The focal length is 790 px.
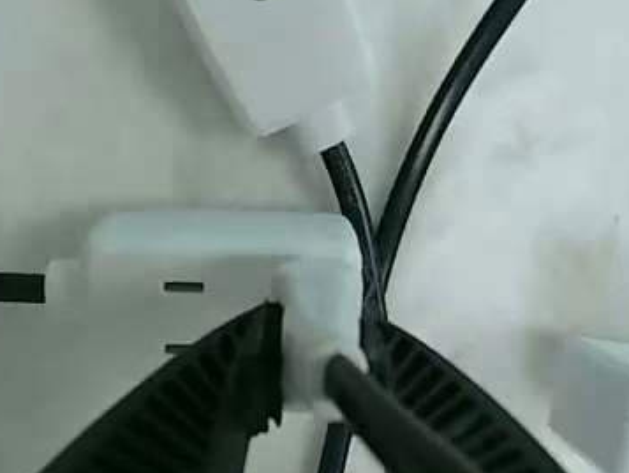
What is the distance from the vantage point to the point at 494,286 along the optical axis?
0.636 ft

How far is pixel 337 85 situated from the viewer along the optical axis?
16.8cm

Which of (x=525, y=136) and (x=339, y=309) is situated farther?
(x=525, y=136)

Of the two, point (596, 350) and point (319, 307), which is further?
point (596, 350)

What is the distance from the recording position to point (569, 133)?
0.194 metres

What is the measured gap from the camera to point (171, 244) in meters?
0.168

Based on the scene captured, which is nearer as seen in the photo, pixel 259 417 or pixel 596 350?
pixel 259 417

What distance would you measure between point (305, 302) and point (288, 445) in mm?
68

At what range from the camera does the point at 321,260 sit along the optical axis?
0.546ft

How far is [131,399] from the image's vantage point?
0.110 m

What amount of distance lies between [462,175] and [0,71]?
0.358 feet

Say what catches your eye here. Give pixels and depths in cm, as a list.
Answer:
- small white plug [312,313]: 13.3 cm
- white connector block [199,258]: 16.8 cm

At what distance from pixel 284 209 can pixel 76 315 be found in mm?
52

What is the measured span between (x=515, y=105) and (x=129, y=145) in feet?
0.305

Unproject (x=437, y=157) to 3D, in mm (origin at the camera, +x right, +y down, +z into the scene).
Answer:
(30, -19, 191)

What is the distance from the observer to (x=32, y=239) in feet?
0.604

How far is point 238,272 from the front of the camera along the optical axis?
168 millimetres

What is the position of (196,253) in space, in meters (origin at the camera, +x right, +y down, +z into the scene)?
(-0.025, 0.004, 0.168)
